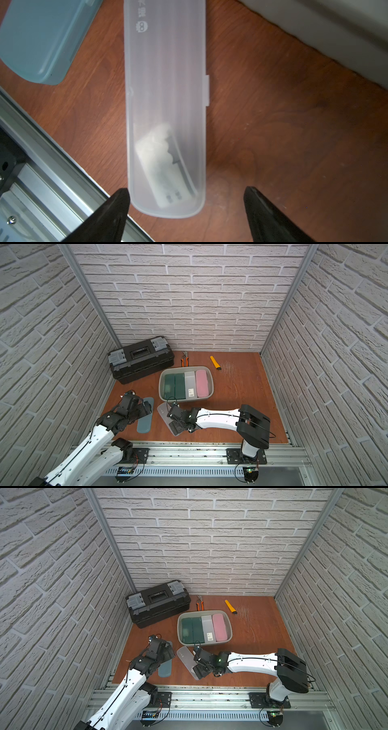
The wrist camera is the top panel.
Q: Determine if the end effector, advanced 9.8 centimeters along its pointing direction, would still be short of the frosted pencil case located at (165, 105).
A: no
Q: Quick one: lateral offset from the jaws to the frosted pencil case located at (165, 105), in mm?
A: left by 22
